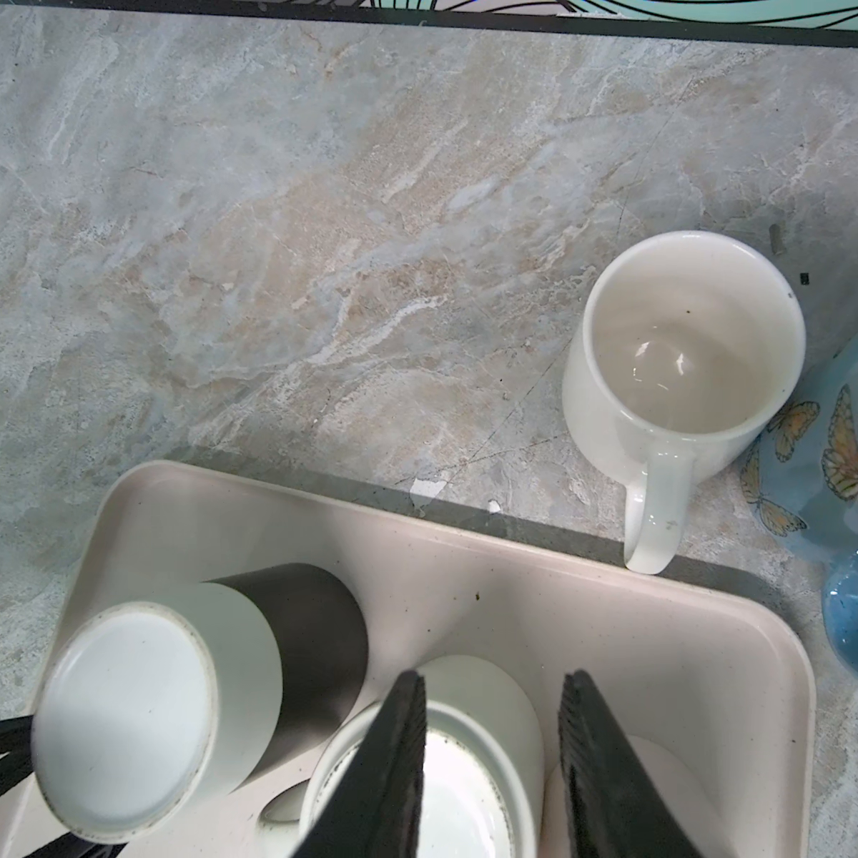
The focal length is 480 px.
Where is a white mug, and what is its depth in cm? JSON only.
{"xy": [688, 347], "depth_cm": 26.6}
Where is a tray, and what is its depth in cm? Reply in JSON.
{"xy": [697, 663], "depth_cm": 23.0}
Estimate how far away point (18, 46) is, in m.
0.41
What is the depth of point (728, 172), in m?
0.29
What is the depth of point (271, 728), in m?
0.18
